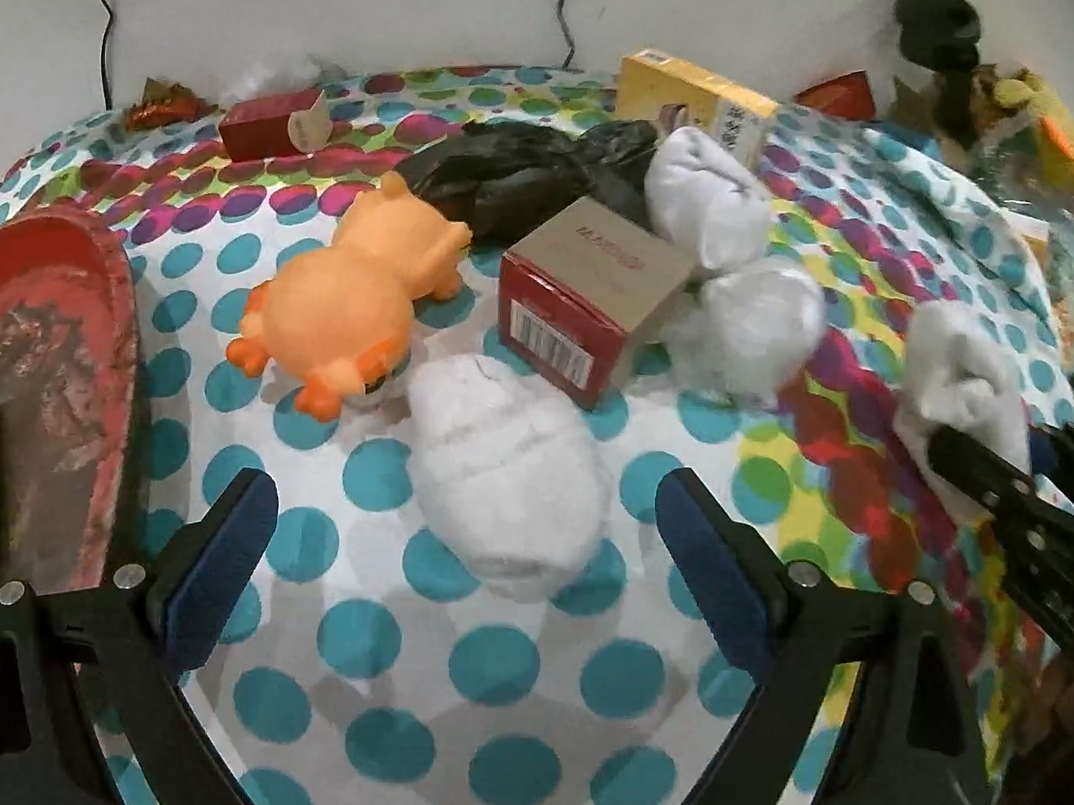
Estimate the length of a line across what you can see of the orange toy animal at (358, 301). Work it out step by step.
Actual size ≈ 4.4 cm
Edge pixels: (298, 255), (412, 342)
Apparent size = √((412 - 298)² + (342 - 255)²) = 143 px
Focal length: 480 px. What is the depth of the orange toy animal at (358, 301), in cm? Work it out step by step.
Distance = focal length · actual size / apparent size = 480 · 4.4 / 143 = 14.8 cm
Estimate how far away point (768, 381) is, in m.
0.14
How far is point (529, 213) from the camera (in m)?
0.18
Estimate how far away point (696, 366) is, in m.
0.15
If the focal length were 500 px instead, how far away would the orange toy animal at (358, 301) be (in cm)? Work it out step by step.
Distance = focal length · actual size / apparent size = 500 · 4.4 / 143 = 15.4 cm
